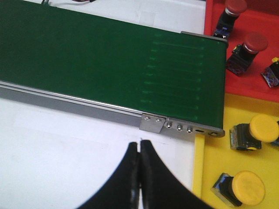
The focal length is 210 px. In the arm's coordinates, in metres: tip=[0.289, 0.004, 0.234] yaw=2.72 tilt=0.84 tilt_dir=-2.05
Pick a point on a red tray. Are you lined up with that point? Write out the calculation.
Red tray: pixel (214, 18)
Where the gripper would land if it went straight down: (133, 191)
Gap right in the picture ~ 0.172 m
Gap up in the picture ~ 0.340 m
Picture right, in the arm's axes = (cos(yaw), sin(yaw)) = (cos(2.72), sin(2.72)) = (-0.912, 0.409)
Picture up, in the arm's axes = (-sin(yaw), cos(yaw)) = (-0.409, -0.912)
Move = gap right * picture right + gap up * picture up = 0.172 * (-0.912, 0.409) + 0.340 * (-0.409, -0.912) = (-0.296, -0.240) m
Target = tip + move = (0.289, 0.004) + (-0.296, -0.240) = (-0.007, -0.236) m
Distance to move = sqrt((-0.296)**2 + (-0.240)**2) = 0.381 m
Lined up (within 0.02 m)? 0.381 >= 0.02, so no
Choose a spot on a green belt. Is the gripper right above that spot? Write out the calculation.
Green belt: pixel (100, 61)
Where the gripper would land if it went straight down: (133, 191)
Gap right in the picture ~ -0.049 m
Gap up in the picture ~ 0.173 m
Picture right, in the arm's axes = (cos(yaw), sin(yaw)) = (cos(2.72), sin(2.72)) = (-0.912, 0.409)
Picture up, in the arm's axes = (-sin(yaw), cos(yaw)) = (-0.409, -0.912)
Move = gap right * picture right + gap up * picture up = -0.049 * (-0.912, 0.409) + 0.173 * (-0.409, -0.912) = (-0.026, -0.178) m
Target = tip + move = (0.289, 0.004) + (-0.026, -0.178) = (0.263, -0.174) m
Distance to move = sqrt((-0.026)**2 + (-0.178)**2) = 0.180 m
Lined up (within 0.02 m)? 0.180 >= 0.02, so no
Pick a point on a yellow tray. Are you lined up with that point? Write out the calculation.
Yellow tray: pixel (209, 165)
Where the gripper would land if it went straight down: (133, 191)
Gap right in the picture ~ 0.117 m
Gap up in the picture ~ 0.036 m
Picture right, in the arm's axes = (cos(yaw), sin(yaw)) = (cos(2.72), sin(2.72)) = (-0.912, 0.409)
Picture up, in the arm's axes = (-sin(yaw), cos(yaw)) = (-0.409, -0.912)
Move = gap right * picture right + gap up * picture up = 0.117 * (-0.912, 0.409) + 0.036 * (-0.409, -0.912) = (-0.121, 0.015) m
Target = tip + move = (0.289, 0.004) + (-0.121, 0.015) = (0.168, 0.019) m
Distance to move = sqrt((-0.121)**2 + 0.015**2) = 0.122 m
Lined up (within 0.02 m)? 0.122 >= 0.02, so no
